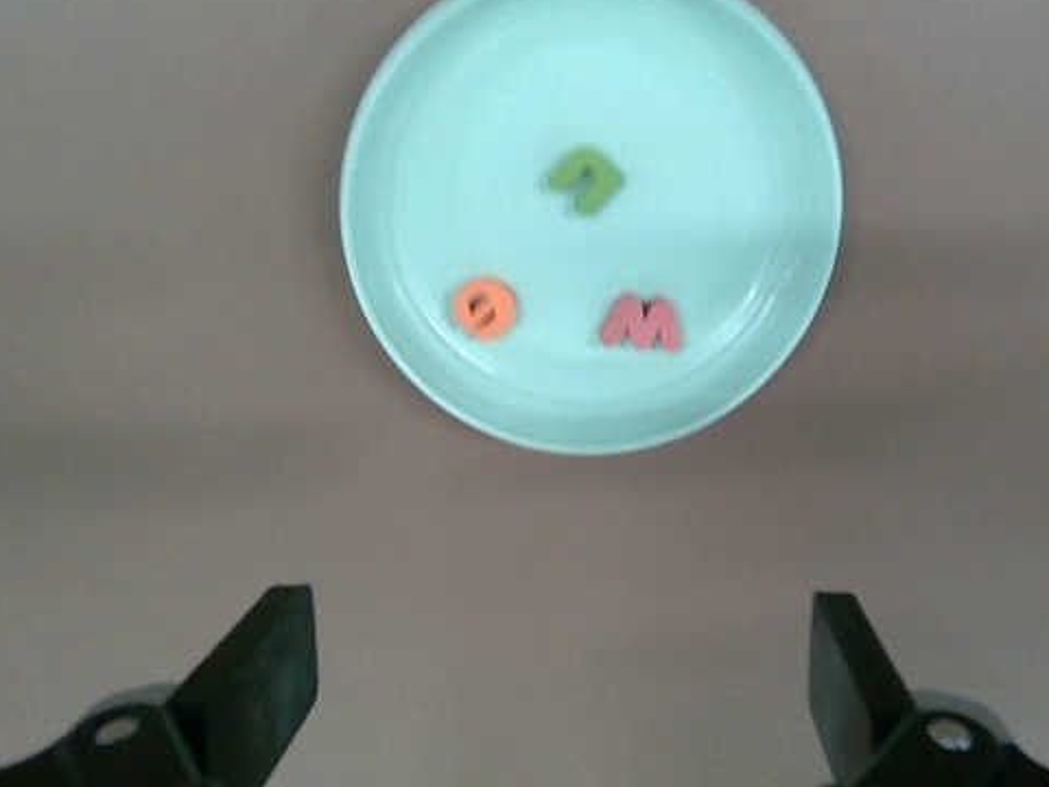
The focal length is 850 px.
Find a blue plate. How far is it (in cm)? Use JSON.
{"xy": [623, 57], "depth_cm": 33.3}
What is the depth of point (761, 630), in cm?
42.6
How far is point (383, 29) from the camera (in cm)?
32.7
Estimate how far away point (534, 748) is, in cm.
42.9
